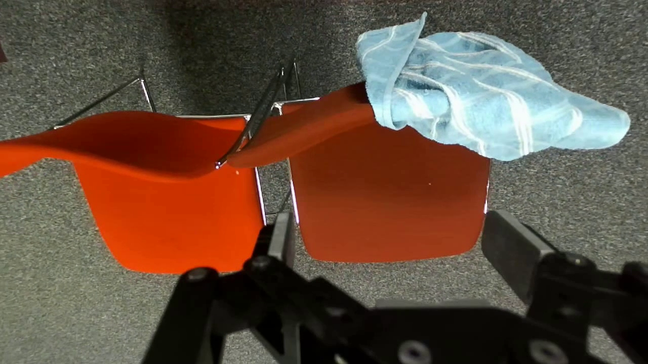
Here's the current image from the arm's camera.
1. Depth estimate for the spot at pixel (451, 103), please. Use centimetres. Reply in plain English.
From where the picture was taken, the spot at pixel (451, 103) is about 36.2 cm away.
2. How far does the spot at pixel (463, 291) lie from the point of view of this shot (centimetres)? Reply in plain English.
From the viewpoint of this photo, the spot at pixel (463, 291) is 154.5 cm away.
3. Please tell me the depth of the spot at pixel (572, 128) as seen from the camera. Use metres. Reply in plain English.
In this image, the depth of the spot at pixel (572, 128) is roughly 0.359 m.
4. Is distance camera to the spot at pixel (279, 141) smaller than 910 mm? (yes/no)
yes
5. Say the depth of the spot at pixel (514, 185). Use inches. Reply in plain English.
The camera sees the spot at pixel (514, 185) at a depth of 49.6 in.
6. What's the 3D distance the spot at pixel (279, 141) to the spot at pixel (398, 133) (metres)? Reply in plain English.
The spot at pixel (398, 133) lies at a distance from the spot at pixel (279, 141) of about 0.396 m.
